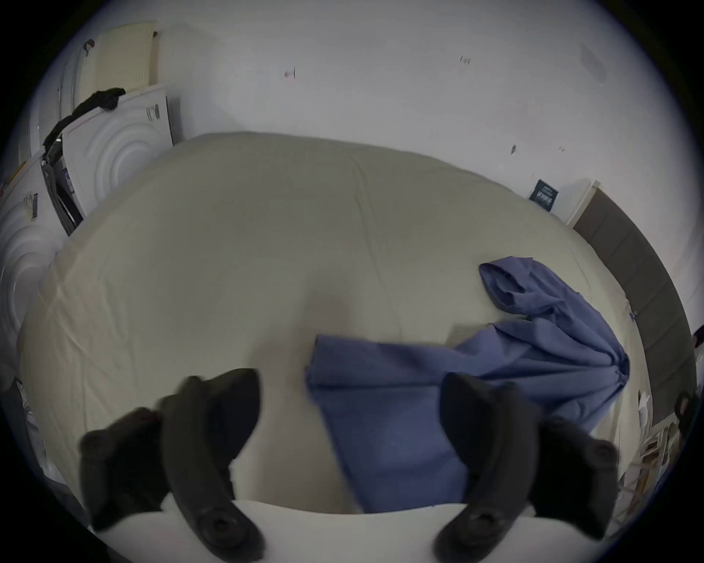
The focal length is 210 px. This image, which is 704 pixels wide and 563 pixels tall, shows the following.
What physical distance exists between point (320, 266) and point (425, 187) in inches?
14.01

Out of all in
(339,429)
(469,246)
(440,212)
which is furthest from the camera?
(440,212)

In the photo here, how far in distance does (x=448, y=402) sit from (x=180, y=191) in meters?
0.519

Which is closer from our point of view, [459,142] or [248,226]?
[248,226]

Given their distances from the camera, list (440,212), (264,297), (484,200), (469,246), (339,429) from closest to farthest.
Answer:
1. (339,429)
2. (264,297)
3. (469,246)
4. (440,212)
5. (484,200)

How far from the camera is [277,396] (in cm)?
13.8

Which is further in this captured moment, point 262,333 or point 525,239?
point 525,239

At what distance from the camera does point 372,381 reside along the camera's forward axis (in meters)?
0.146

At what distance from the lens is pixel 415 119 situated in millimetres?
626

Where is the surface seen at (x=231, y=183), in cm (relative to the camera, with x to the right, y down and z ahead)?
(-23.7, -19.5, 33.3)

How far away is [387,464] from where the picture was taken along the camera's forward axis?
11.2 centimetres

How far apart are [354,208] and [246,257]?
0.181 metres

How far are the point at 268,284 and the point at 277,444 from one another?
14.8 centimetres

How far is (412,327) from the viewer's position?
0.636 feet

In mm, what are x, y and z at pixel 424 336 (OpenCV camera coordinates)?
(70, 52, 189)

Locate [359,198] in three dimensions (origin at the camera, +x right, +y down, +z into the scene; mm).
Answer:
(12, -144, 339)

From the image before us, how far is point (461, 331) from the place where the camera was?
19.7cm

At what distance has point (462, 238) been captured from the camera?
31.1 cm

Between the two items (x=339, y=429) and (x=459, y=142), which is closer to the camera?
(x=339, y=429)

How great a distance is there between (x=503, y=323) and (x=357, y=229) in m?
0.226

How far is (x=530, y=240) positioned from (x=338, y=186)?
46.9 centimetres

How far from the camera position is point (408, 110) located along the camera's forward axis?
603 millimetres

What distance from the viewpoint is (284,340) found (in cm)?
16.8
